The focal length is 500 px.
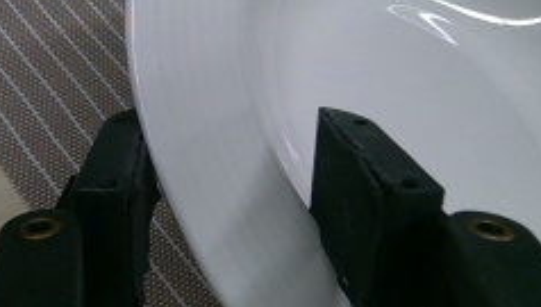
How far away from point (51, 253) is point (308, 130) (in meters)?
0.10

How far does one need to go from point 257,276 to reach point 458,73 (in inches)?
5.14

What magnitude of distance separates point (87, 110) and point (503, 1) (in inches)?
6.85

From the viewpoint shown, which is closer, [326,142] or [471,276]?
[471,276]

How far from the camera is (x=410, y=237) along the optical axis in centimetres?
7.8

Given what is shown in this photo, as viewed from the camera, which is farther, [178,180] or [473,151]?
[473,151]

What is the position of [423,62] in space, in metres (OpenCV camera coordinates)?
(0.053, -0.032, 0.181)

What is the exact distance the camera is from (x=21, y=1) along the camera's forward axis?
9.07 inches

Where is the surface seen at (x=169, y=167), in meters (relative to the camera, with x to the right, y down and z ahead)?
(-0.018, 0.002, 0.085)

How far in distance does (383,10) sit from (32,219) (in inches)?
5.81

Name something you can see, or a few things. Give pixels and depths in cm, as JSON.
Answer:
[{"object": "plate", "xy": [396, 23], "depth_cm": 18.1}]

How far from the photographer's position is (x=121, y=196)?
0.234 feet

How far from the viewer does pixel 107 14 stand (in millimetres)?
252

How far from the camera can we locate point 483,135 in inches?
7.14

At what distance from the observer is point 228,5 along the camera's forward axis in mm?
108

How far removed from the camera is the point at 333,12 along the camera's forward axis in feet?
0.56

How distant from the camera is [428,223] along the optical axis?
0.08 meters

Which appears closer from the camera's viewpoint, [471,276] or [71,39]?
[471,276]
